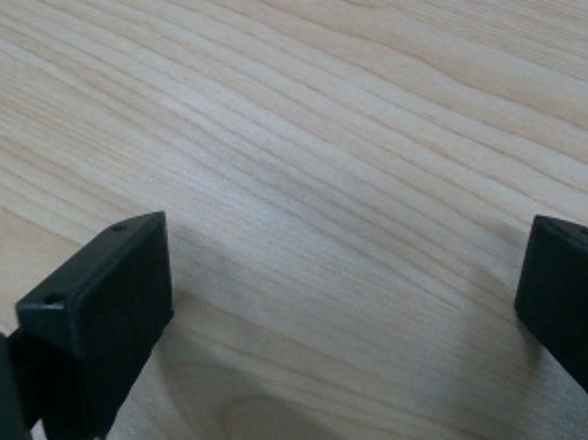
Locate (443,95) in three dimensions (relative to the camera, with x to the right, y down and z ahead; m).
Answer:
(0.045, -0.037, 0.130)

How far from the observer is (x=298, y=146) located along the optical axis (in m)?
0.122

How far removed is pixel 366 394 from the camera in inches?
3.63

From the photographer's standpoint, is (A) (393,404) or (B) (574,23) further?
(B) (574,23)

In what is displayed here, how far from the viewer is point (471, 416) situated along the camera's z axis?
90 millimetres

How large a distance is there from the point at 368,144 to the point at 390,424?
0.233ft

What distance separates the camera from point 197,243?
10.9 cm

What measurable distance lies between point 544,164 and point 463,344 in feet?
0.186

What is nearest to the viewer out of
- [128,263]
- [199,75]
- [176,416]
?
[128,263]

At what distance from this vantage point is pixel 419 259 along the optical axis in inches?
4.17

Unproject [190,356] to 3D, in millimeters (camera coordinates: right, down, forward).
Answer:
(-23, 30, 96)

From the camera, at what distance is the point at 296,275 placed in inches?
4.12

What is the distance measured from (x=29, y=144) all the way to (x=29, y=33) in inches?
1.86

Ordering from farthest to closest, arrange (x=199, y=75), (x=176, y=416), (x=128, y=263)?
(x=199, y=75) > (x=176, y=416) > (x=128, y=263)

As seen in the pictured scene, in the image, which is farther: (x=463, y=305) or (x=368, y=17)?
(x=368, y=17)

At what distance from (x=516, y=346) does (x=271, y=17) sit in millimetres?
123

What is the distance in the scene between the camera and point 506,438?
8.8 centimetres

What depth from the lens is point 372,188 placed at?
11.5 cm

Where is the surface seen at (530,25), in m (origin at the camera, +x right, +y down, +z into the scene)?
(0.079, -0.065, 0.144)

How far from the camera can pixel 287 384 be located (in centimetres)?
9.4

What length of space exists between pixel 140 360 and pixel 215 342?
28mm

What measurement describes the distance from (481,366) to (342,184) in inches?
2.13

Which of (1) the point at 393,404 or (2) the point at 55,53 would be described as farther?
(2) the point at 55,53
